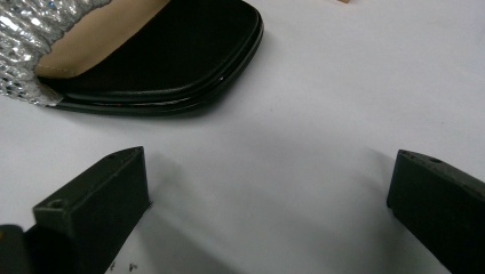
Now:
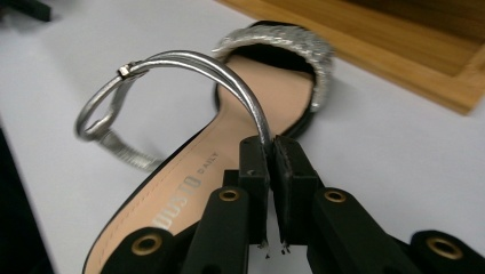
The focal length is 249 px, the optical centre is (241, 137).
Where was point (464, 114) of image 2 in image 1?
[346, 2]
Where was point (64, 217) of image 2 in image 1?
out of view
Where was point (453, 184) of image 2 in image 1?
[340, 73]
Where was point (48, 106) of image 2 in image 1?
out of view
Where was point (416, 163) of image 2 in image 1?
[301, 58]
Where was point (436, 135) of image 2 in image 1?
[319, 25]
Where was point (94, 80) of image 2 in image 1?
out of view
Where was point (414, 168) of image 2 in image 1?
[299, 64]
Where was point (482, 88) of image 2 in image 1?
out of view
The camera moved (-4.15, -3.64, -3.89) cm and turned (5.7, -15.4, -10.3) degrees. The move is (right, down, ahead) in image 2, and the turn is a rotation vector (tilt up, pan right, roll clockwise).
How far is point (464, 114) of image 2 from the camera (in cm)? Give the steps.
Same point in image 1: (346, 2)
Lens distortion: small
Without the rotation = (346, 2) rotated by (-5.7, 15.4, 10.3) degrees = (454, 41)
Shift in y = 41 - 114 = -73 px
Pixels from centre = 41 - 137 = -96 px
Depth = (focal length * move down - pixels from centre * move ahead) / shift = (249 * (-3.64) - (-96) * (-3.89)) / (-73) = (-906.36 - 373.44) / (-73) = -1279.8 / (-73) = 17.5 cm
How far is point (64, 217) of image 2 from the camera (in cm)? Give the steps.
Same point in image 1: out of view, so can't triangulate
Depth ~ 17.3 cm
